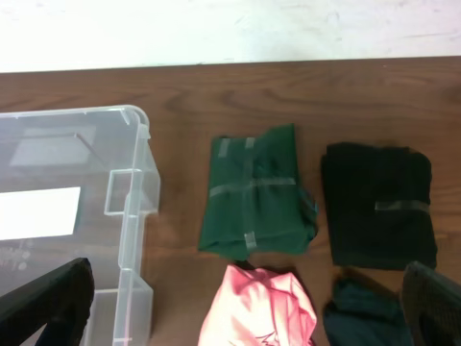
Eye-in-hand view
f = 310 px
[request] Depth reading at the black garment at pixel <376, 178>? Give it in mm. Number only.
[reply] 424
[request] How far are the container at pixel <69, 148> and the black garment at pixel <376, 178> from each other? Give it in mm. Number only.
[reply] 421
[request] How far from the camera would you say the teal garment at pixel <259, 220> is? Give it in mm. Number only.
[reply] 397
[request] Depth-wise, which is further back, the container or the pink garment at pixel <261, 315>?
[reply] container
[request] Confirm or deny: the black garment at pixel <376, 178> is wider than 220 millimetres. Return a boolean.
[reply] False
